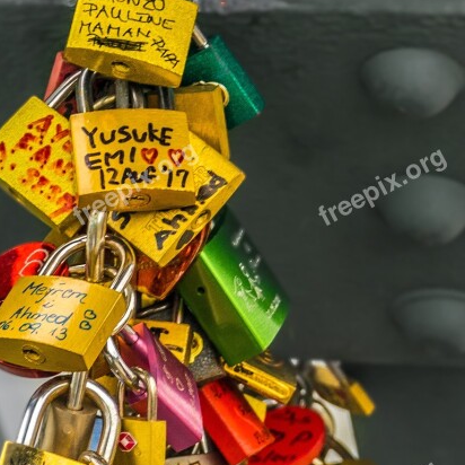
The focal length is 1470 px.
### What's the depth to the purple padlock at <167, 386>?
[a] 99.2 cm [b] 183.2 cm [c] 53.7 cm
c

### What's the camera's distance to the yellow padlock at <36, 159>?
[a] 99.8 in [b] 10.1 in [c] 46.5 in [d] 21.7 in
d

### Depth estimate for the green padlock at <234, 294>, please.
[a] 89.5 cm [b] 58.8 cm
b

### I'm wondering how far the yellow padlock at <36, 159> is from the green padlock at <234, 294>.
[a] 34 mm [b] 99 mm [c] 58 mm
b

